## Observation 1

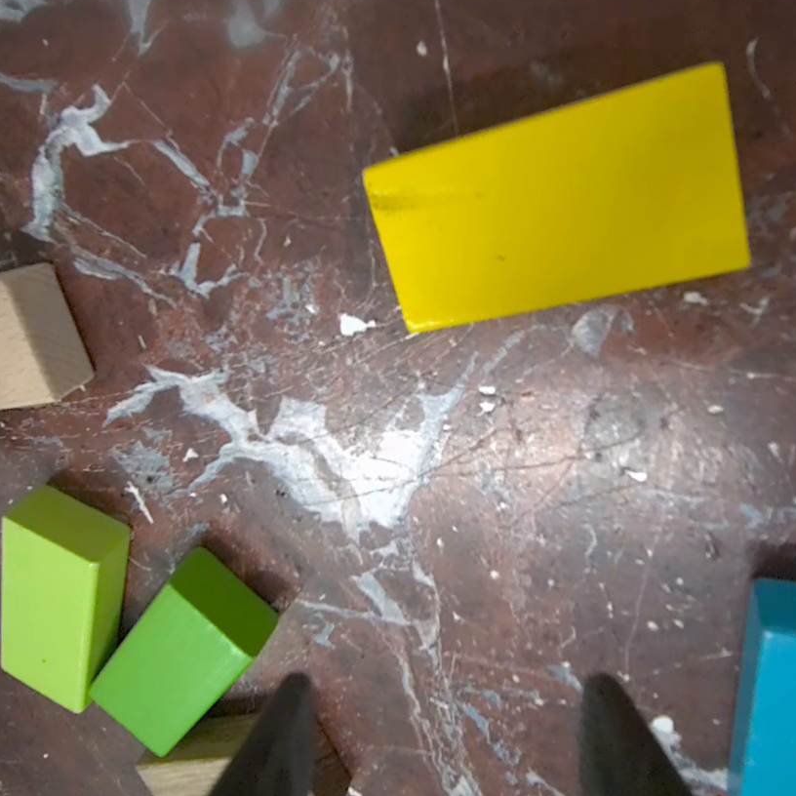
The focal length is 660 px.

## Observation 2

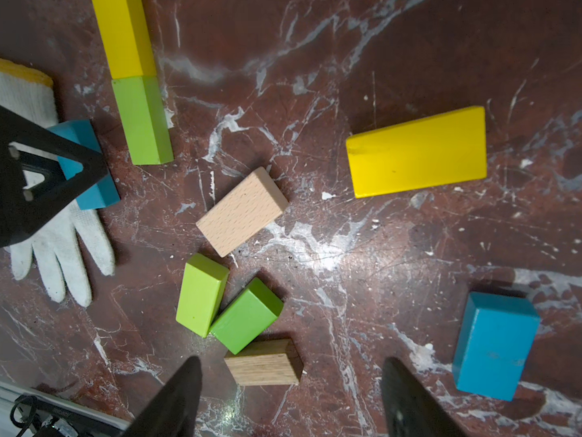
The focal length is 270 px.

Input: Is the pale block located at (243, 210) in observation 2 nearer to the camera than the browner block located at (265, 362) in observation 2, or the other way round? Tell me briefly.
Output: The pale block, by the look of it.
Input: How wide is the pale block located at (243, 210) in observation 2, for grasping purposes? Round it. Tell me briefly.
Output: 3 centimetres or so.
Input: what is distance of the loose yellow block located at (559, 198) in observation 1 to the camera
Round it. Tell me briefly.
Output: Its depth is about 11 centimetres.
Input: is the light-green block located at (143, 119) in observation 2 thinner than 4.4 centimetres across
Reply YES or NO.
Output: YES
